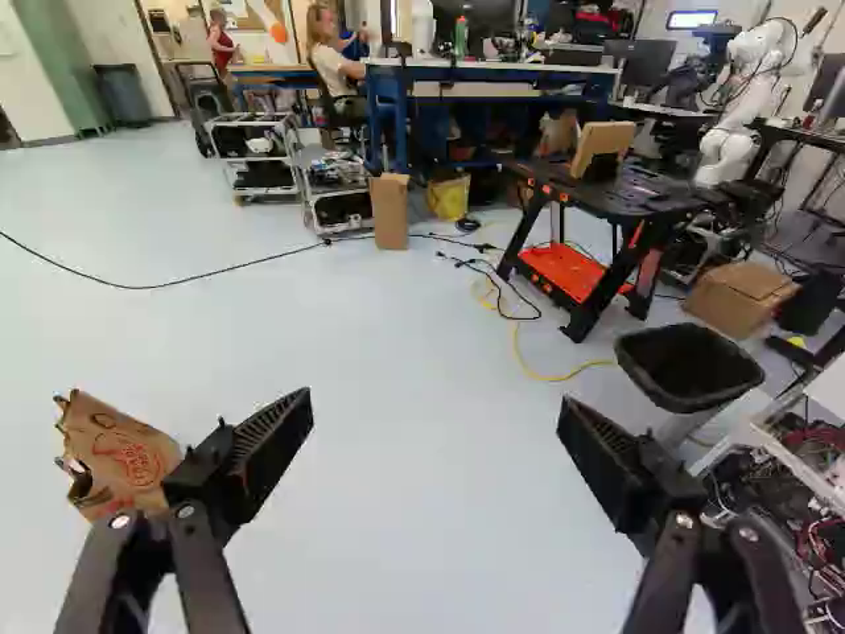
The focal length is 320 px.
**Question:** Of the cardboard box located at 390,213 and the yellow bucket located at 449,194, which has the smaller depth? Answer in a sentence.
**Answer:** When the cardboard box located at 390,213 and the yellow bucket located at 449,194 are compared by distance to the camera, the closer is the cardboard box.

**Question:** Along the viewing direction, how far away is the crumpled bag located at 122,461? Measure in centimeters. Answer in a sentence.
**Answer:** Looking through the camera, the crumpled bag located at 122,461 is about 83 cm away.

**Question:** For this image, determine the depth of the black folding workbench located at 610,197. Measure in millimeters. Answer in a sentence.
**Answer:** From the lens, the black folding workbench located at 610,197 is about 1304 mm away.

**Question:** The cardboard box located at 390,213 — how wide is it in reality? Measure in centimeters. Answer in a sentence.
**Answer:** The breadth of the cardboard box located at 390,213 is about 24 cm.

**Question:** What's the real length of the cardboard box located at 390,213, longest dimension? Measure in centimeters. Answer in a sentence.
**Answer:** The span of the cardboard box located at 390,213 along its longest direction is 49 cm.

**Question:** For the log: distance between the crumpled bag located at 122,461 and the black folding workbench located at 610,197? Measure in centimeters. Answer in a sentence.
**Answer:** The crumpled bag located at 122,461 and the black folding workbench located at 610,197 sit about 188 cm from each other.

